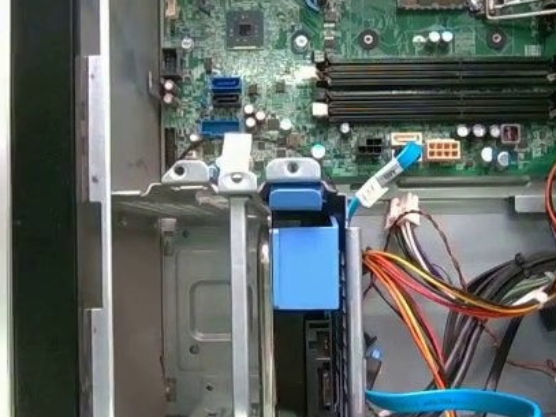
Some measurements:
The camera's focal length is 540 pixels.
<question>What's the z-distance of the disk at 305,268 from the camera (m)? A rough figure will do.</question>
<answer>about 0.17 m</answer>
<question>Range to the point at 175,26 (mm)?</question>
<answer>about 320 mm</answer>
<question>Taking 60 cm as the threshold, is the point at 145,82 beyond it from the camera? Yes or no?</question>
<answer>no</answer>
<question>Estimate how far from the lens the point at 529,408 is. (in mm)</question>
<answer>about 167 mm</answer>
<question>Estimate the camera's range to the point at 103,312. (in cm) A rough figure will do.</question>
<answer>about 16 cm</answer>
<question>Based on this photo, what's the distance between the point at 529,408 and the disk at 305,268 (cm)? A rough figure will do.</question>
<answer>about 9 cm</answer>
